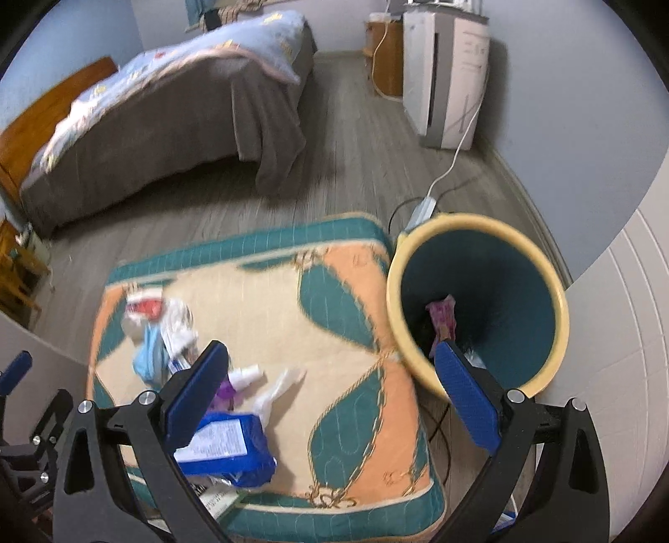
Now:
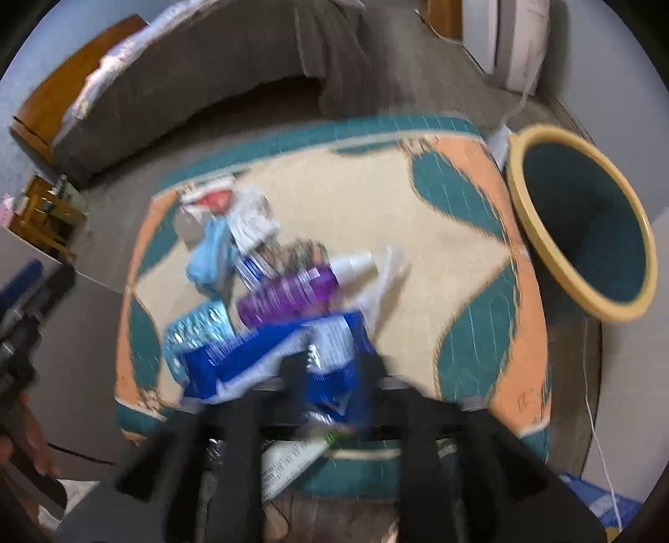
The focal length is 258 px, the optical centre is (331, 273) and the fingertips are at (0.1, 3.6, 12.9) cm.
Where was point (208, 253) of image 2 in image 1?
[146, 355]
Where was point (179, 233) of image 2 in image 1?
[125, 331]
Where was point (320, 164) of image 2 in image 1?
[229, 278]
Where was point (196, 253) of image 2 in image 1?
[139, 351]
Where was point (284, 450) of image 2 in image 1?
[210, 498]
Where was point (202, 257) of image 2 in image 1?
[143, 357]
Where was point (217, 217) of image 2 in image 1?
[151, 324]
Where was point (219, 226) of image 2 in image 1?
[153, 332]
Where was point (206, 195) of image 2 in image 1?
[144, 301]
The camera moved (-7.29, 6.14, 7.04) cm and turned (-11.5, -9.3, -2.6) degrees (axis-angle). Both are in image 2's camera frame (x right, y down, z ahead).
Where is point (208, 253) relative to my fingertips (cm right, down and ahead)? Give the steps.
Same point in image 1: (146, 355)
Lens distortion: too large to triangulate
Estimated depth: about 24.6 cm
Right of the camera: about -12.8 cm
Down from the camera: about -2.1 cm
Offset = (right, down, depth) - fingertips = (-12.8, -2.1, 24.6) - (0.1, 3.6, 12.9) = (-12.9, -5.7, 11.7) cm
Is that point where the fingertips would close? no
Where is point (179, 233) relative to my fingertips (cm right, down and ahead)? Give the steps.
Same point in image 1: (125, 331)
Lens distortion: too large to triangulate
Estimated depth: about 27.9 cm
Right of the camera: about -18.9 cm
Down from the camera: about -5.1 cm
Offset = (right, down, depth) - fingertips = (-18.9, -5.1, 27.9) - (0.1, 3.6, 12.9) = (-19.0, -8.7, 15.0) cm
Is that point where the fingertips would close? no
